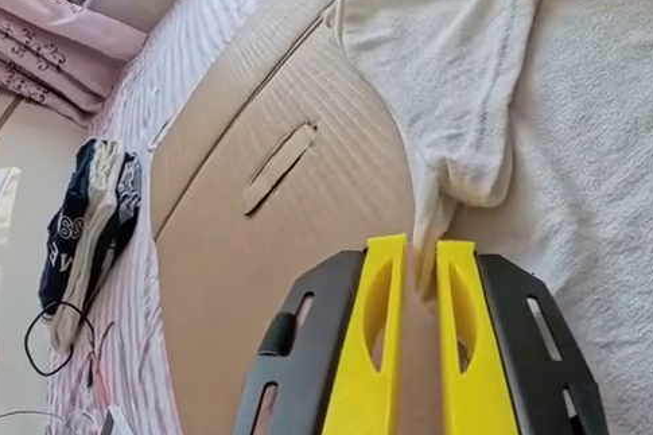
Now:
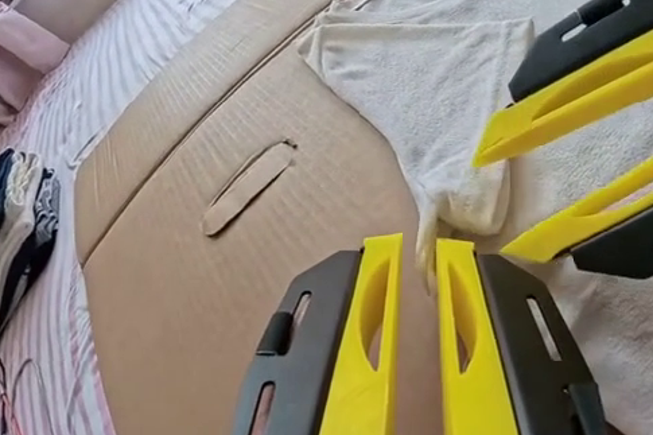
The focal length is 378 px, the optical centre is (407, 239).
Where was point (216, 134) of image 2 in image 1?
[257, 116]
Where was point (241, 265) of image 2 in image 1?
[268, 241]
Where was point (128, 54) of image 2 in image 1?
[196, 39]
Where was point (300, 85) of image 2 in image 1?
[326, 63]
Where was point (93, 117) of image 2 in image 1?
[167, 102]
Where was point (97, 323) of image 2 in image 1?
[164, 291]
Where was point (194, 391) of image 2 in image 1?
[227, 351]
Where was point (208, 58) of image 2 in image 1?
[255, 42]
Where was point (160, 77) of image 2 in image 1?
[219, 61]
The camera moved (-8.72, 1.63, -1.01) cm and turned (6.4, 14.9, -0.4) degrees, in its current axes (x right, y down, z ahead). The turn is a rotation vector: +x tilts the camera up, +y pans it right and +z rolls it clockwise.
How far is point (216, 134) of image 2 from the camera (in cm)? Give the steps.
In image 1: (257, 116)
Lens distortion: too large to triangulate
Depth ≈ 47.6 cm
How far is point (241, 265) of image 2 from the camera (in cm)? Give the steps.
In image 1: (268, 241)
Lens distortion: too large to triangulate
Depth ≈ 35.8 cm
